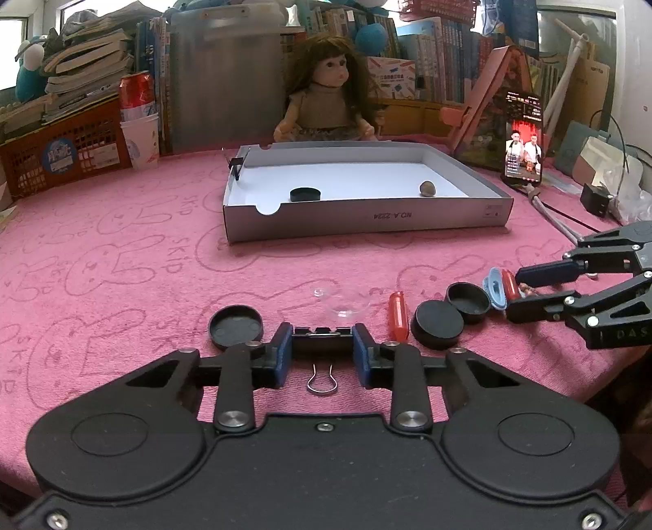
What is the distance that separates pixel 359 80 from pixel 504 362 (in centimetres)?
52.8

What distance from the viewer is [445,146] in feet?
2.002

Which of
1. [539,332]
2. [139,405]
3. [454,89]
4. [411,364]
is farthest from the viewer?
[454,89]

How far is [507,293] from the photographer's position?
0.199m

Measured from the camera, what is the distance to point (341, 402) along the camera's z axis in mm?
143

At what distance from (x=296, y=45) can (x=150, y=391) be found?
63.5 cm

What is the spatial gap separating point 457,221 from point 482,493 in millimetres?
288

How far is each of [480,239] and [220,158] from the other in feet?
1.431

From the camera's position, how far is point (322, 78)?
1.551 ft

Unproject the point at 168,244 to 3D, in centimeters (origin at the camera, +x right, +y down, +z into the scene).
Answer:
(-14.8, -1.2, 26.0)

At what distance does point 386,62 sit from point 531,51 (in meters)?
0.471

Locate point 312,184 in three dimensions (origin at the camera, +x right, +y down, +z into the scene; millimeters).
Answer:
(-16, -92, 379)

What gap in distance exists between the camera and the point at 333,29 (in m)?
0.543

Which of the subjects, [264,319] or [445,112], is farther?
[445,112]

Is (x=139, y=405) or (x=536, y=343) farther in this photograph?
(x=536, y=343)

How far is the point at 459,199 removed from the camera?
10.87 inches

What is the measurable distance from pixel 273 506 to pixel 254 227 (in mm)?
233

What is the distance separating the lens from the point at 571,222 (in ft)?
1.114

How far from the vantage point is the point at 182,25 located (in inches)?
16.72

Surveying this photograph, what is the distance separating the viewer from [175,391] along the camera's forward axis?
0.067 meters

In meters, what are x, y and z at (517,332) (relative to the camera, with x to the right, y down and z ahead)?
(0.136, 0.053, 0.179)

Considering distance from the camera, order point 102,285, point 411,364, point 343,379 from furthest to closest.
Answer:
1. point 102,285
2. point 343,379
3. point 411,364

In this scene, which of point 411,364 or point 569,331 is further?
point 569,331
